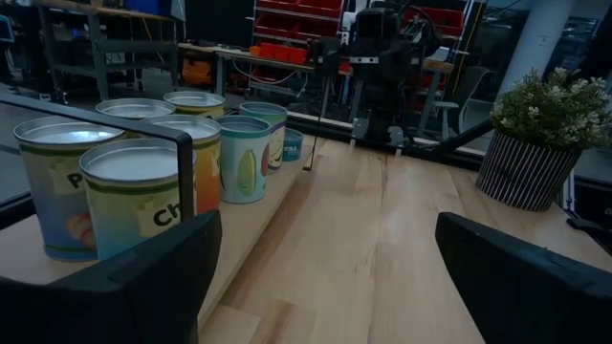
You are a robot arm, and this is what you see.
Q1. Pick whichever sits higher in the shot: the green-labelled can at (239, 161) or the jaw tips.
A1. the green-labelled can at (239, 161)

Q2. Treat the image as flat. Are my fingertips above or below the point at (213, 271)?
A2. above

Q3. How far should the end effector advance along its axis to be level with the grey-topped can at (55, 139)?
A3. about 10.2 centimeters

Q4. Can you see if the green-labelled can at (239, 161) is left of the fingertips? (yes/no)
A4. yes

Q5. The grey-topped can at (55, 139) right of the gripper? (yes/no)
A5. no

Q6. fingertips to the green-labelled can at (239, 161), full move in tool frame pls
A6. 8.4 centimeters to the left, 4.4 centimeters down, 22.0 centimeters forward

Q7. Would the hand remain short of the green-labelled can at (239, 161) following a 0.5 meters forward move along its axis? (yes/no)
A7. no

